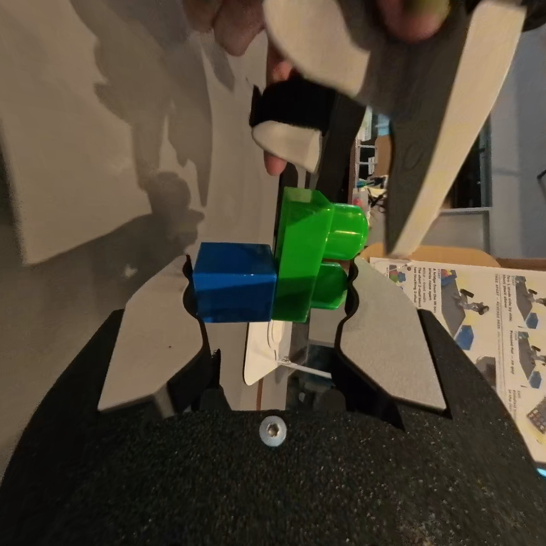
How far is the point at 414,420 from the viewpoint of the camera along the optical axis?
0.054 metres

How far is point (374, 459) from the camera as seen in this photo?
0.145 ft

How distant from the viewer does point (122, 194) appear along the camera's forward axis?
165 millimetres

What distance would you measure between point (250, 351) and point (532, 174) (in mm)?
4601

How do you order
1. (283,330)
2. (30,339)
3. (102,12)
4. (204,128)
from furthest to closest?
(283,330) → (204,128) → (102,12) → (30,339)

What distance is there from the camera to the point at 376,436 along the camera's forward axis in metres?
0.047

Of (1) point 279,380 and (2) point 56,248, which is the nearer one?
(2) point 56,248

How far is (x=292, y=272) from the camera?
4.14 inches

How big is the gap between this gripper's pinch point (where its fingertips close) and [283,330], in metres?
0.352

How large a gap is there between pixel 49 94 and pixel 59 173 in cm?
4.1

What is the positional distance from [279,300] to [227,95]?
0.288 metres

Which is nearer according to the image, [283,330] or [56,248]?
[56,248]

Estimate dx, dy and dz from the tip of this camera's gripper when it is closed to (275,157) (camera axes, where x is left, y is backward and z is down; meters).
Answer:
(-0.002, 0.002, -0.061)

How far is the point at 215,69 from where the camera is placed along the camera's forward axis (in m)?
0.255

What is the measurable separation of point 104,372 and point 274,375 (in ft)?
1.475

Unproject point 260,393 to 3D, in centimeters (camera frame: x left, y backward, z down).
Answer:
(2.2, -41.1, 21.7)

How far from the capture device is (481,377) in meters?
0.063

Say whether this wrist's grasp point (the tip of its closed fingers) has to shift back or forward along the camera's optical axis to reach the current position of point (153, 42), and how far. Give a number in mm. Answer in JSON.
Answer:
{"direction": "forward", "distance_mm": 40}

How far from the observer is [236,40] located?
4.68 inches

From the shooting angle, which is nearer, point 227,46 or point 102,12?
point 227,46

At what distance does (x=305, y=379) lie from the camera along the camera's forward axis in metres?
3.501

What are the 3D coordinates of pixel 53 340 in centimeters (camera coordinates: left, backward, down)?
(12.7, -13.2, 3.9)

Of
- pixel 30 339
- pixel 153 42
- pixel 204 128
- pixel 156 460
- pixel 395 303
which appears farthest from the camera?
pixel 204 128

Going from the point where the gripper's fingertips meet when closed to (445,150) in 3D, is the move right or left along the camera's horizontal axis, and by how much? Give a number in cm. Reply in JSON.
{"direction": "right", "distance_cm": 4.1}

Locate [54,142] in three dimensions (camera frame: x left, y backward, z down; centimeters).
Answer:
(12.3, -12.9, -7.3)

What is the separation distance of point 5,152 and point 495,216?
14.548 feet

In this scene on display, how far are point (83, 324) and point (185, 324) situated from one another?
4.47 inches
